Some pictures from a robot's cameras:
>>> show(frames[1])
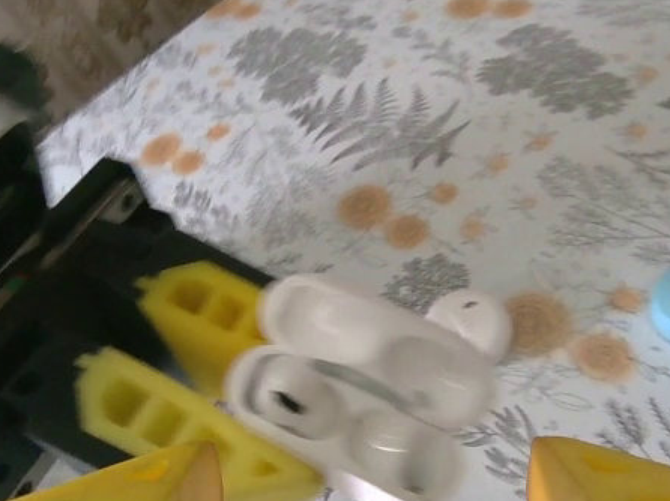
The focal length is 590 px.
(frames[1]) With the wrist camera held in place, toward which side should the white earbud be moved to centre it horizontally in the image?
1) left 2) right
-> 1
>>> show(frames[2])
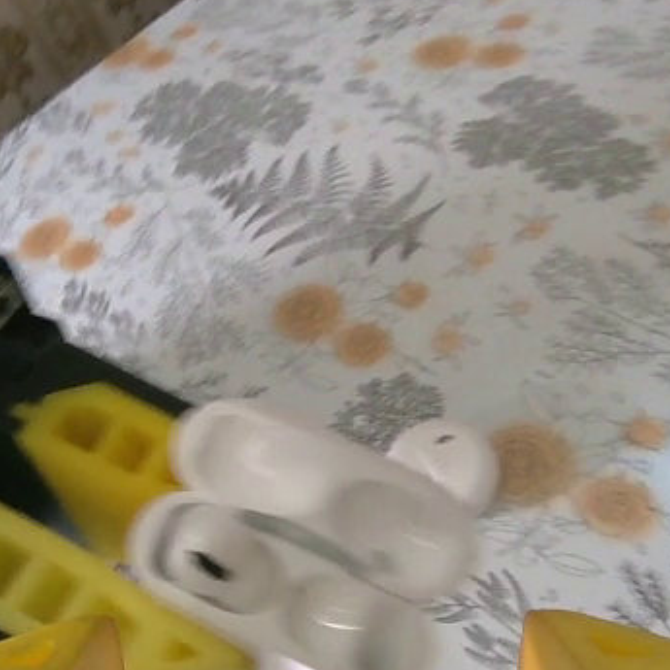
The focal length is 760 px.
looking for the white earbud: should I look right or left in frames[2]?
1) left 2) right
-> 2
